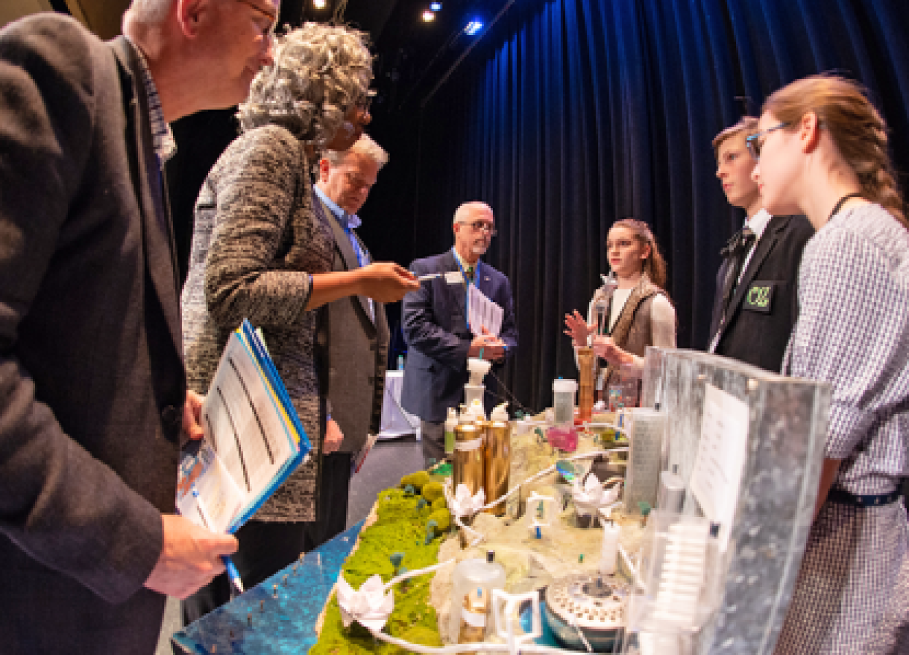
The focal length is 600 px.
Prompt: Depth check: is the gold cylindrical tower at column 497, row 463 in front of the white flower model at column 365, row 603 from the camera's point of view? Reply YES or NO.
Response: NO

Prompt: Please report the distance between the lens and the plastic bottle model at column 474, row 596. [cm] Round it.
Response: 73 cm

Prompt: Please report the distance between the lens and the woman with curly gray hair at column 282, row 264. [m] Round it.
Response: 1.11 m

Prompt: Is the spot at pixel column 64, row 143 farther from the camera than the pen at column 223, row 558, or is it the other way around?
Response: the pen at column 223, row 558

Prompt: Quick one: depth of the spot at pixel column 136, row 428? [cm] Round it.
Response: 62 cm

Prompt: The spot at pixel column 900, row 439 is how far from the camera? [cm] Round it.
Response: 84 cm

